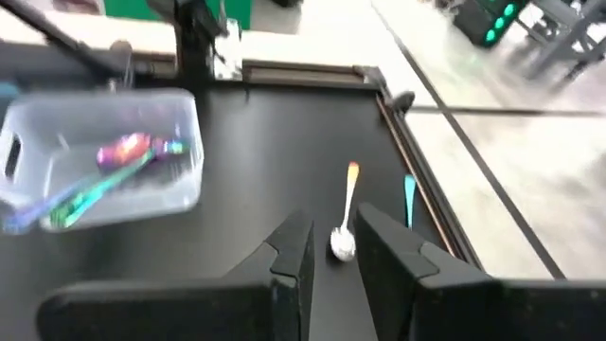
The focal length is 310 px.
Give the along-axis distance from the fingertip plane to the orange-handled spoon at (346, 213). About 11.8in.
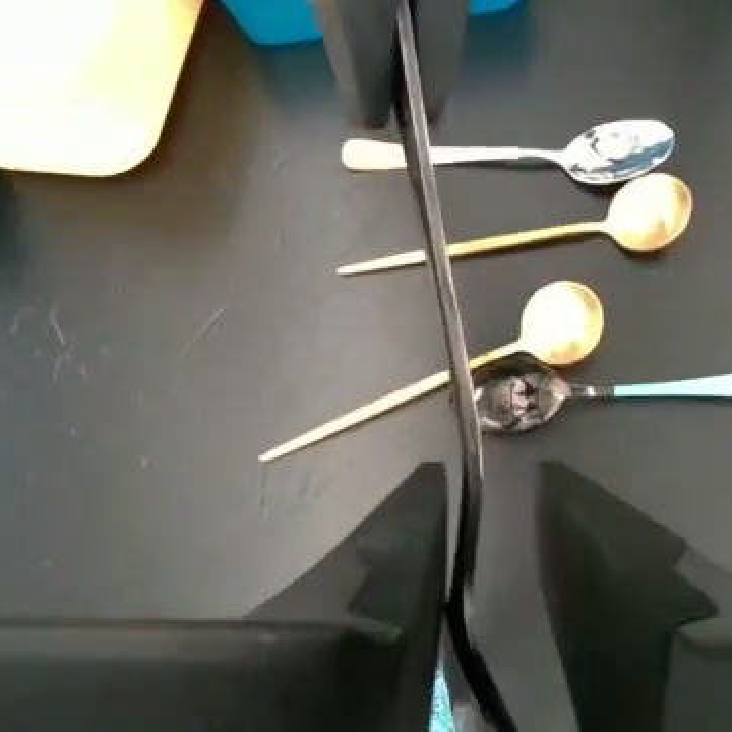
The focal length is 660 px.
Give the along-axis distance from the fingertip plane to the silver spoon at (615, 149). About 9.8in.
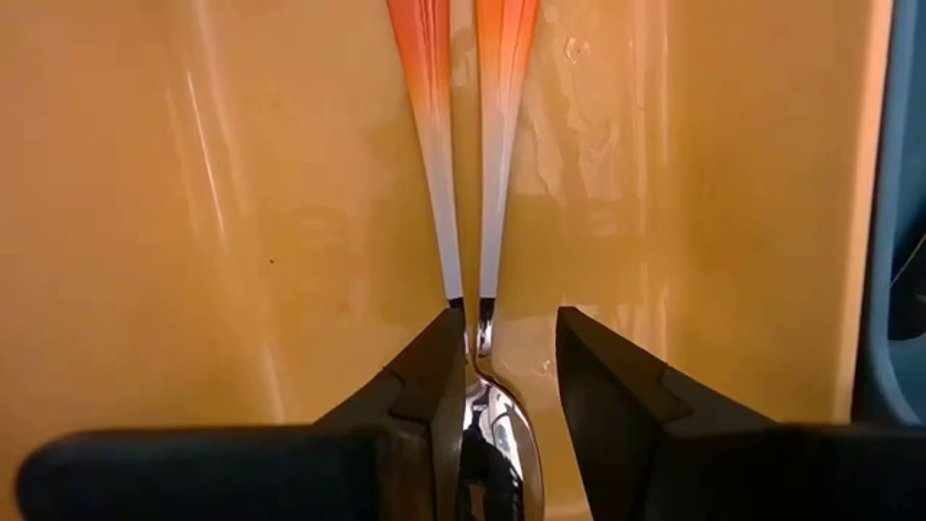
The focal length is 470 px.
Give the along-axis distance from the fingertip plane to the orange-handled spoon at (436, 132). About 0.8in.
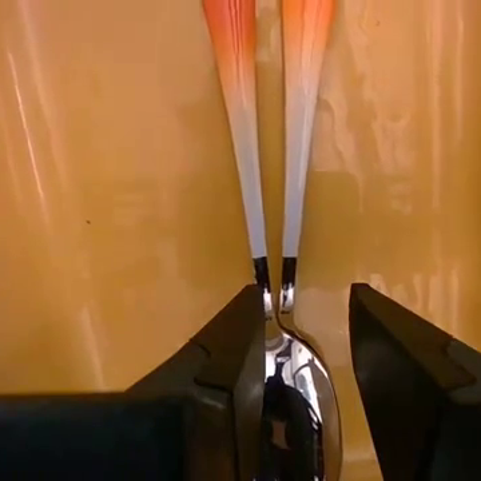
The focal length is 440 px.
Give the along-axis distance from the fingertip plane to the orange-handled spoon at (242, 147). About 0.7in.
